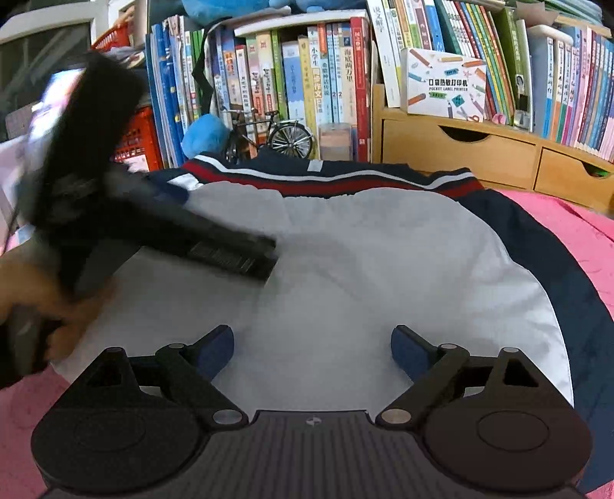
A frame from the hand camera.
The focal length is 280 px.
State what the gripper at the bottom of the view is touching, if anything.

The grey fabric of a garment

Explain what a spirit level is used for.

A spirit level is used to check whether a surface is perfectly horizontal or vertical.

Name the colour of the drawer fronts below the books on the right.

Light wood brown

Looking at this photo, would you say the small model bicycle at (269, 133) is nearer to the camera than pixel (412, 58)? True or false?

false

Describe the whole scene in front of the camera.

A garment is spread out on a pink surface, with black gripper fingers at the bottom of the view and a hand holding another black device on the left. Behind it are rows of books, a small model bicycle, some blue plush items and a wooden unit with drawers.

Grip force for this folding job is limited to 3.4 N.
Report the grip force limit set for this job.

The grip force limit is 3.4 N.

